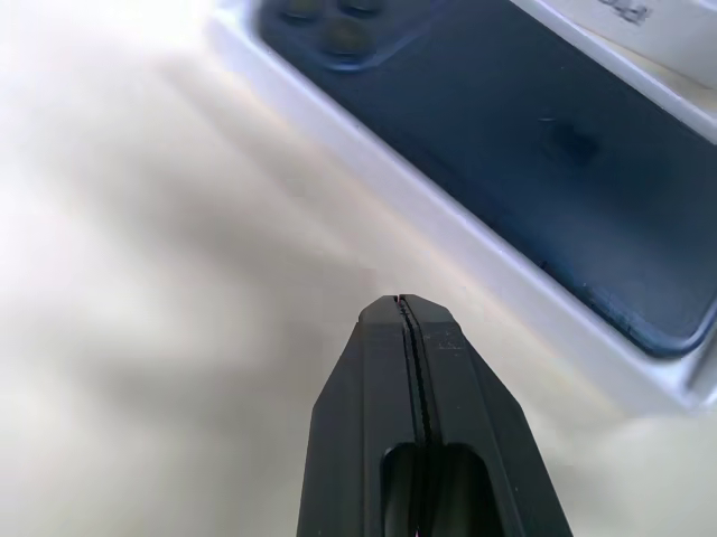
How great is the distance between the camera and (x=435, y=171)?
0.110 m

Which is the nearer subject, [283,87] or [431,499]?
[431,499]

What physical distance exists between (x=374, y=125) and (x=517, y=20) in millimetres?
60

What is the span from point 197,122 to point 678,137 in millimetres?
137

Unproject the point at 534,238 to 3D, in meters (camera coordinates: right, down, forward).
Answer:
(0.042, -0.008, 0.105)

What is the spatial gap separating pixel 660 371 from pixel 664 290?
1.9 cm

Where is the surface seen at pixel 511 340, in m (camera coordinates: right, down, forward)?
(0.038, 0.017, 0.109)

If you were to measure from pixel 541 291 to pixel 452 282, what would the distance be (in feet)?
0.071

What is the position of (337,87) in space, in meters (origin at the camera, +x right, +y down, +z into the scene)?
(-0.006, -0.049, 0.115)

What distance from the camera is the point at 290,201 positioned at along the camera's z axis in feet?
0.398

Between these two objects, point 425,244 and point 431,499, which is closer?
point 431,499

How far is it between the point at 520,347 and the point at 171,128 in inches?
4.44

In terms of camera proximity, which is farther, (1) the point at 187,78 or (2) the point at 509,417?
(1) the point at 187,78

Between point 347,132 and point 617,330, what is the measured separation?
3.23 inches

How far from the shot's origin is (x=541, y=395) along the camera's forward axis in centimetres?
10.5

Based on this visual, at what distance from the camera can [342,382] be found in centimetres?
6.7

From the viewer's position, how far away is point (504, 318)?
0.111 meters

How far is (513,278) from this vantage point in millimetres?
107

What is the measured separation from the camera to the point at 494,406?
0.063 m

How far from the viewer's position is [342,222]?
0.121 metres

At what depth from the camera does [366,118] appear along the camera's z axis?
4.46 inches
